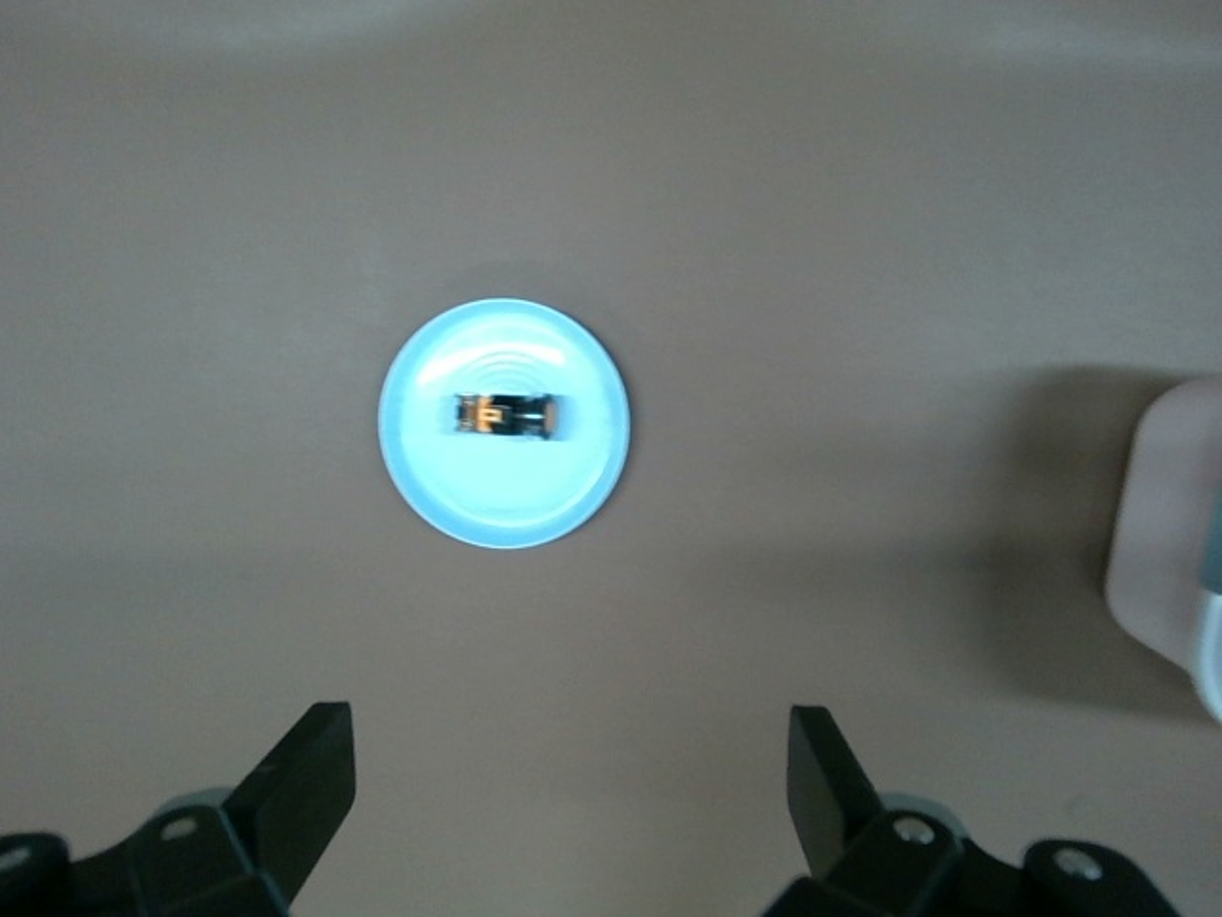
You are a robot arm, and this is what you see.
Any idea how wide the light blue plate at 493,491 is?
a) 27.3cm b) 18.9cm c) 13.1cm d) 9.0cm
b
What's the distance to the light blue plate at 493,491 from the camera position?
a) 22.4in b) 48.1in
a
